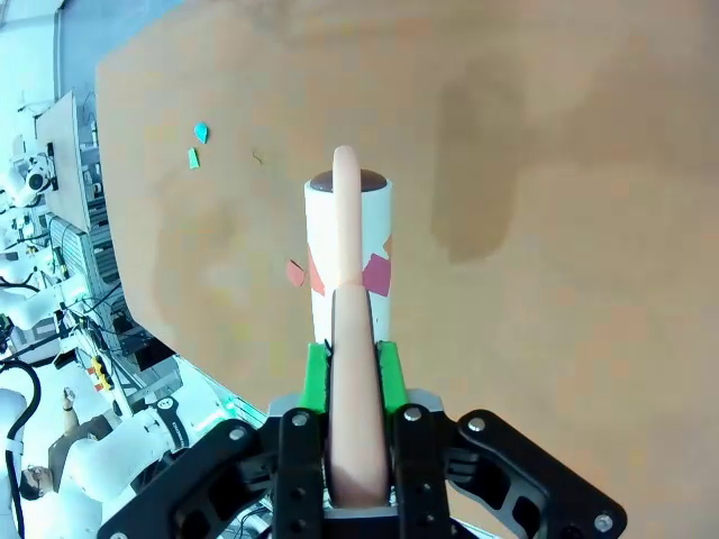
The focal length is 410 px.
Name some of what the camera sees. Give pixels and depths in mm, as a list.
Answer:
- roller (348, 235): 166 mm

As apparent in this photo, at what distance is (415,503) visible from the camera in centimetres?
8.5

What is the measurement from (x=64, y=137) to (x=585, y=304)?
1.923m

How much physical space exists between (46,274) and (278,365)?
234.8cm

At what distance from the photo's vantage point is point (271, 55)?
354mm

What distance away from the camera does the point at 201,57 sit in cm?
41.7

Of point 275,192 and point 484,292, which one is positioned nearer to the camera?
point 484,292

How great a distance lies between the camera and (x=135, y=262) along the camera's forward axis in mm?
726

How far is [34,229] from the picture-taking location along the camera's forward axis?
107.27 inches

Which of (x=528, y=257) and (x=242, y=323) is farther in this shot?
(x=242, y=323)

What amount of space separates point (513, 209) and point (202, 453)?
0.803 ft

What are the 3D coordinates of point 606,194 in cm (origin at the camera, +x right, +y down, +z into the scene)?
(15.8, -5.3, 22.5)

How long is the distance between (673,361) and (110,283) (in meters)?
1.936

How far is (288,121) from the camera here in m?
0.368

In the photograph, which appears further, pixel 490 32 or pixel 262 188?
pixel 262 188

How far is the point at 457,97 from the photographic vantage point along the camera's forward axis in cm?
26.4

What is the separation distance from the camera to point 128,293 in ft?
2.678

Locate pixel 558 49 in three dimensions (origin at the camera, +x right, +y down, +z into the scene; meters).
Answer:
(0.127, -0.145, 0.210)
